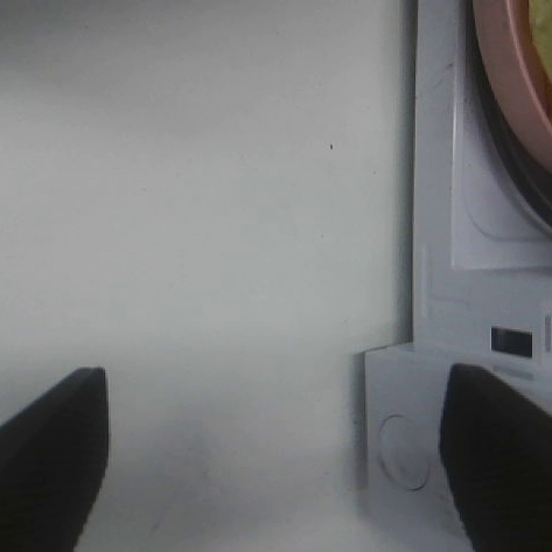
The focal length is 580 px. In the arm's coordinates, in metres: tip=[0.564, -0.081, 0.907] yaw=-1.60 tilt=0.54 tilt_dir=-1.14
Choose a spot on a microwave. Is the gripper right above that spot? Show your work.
Microwave: at (531, 298)
Spot straight below the gripper: (97, 281)
Gap right in the picture ≈ 0.140 m
Gap up in the picture ≈ 0.002 m
Picture right, in the arm's axes = (cos(yaw), sin(yaw)) = (cos(-1.60), sin(-1.60)) = (-0.029, -1.000)
Picture up, in the arm's axes = (-sin(yaw), cos(yaw)) = (1.000, -0.029)
Move = gap right × picture right + gap up × picture up = 0.140 × (-0.029, -1.000) + 0.002 × (1.000, -0.029) = (-0.002, -0.140) m
New position = tip + move = (0.564, -0.081) + (-0.002, -0.140) = (0.562, -0.221) m
Length of the move = √((-0.002)² + (-0.140)²) = 0.140 m
Lined up (within 0.02 m)? 0.140 ≥ 0.02, so no
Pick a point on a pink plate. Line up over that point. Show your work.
Pink plate: at (503, 28)
Spot straight below the gripper: (97, 281)
Gap right in the picture ≈ 0.181 m
Gap up in the picture ≈ 0.118 m
Picture right, in the arm's axes = (cos(yaw), sin(yaw)) = (cos(-1.60), sin(-1.60)) = (-0.029, -1.000)
Picture up, in the arm's axes = (-sin(yaw), cos(yaw)) = (1.000, -0.029)
Move = gap right × picture right + gap up × picture up = 0.181 × (-0.029, -1.000) + 0.118 × (1.000, -0.029) = (0.113, -0.184) m
New position = tip + move = (0.564, -0.081) + (0.113, -0.184) = (0.677, -0.265) m
Length of the move = √(0.113² + (-0.184)²) = 0.216 m
Lined up before moving (within 0.02 m)? 0.216 ≥ 0.02, so no
